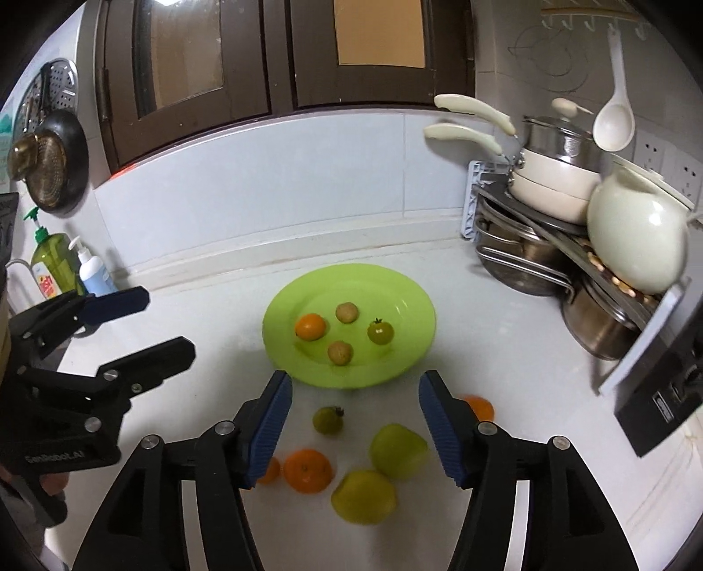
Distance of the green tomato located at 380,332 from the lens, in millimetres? It's about 309 millimetres away.
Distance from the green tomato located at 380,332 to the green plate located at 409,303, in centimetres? They're about 7.6 centimetres apart.
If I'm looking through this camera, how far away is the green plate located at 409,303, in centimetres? 36.2 centimetres from the camera.
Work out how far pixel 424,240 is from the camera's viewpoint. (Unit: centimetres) 51.5 centimetres from the camera.
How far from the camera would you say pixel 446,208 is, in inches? Around 19.4 inches.
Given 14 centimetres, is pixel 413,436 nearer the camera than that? nope
